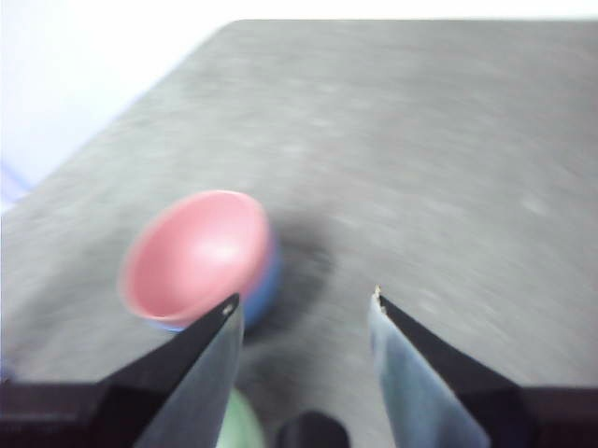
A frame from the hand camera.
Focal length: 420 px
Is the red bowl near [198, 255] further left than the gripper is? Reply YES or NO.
YES

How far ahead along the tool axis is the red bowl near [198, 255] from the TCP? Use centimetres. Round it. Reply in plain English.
Roughly 31 centimeters.

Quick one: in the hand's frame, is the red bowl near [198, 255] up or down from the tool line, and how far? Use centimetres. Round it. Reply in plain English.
The gripper should go 13 centimeters down.

